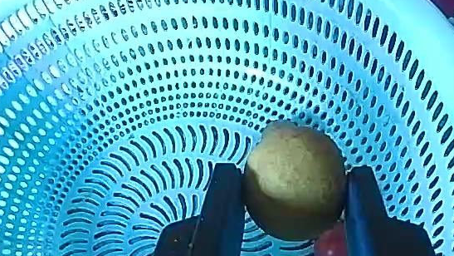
Q: Suppose a leash fixed at the camera lets a toy go as far as the red fruit at <332, 248> at most. Could the toy get to the yellow-green round fruit at <295, 182>?
A: yes
Q: Which fits the blank to make this false, closer to or farther from: 'the red fruit at <332, 248> is ___ the camera than the yellow-green round fruit at <295, 182>'?
A: closer to
Q: In top-left-origin pixel coordinates, would checking whether the y of the red fruit at <332, 248> is below the y of the yellow-green round fruit at <295, 182> numerically return true?
A: no
Q: Would a gripper entering from the left border of the photo reach the basket at <95, 31> sooner than one entering from the right border?
A: yes
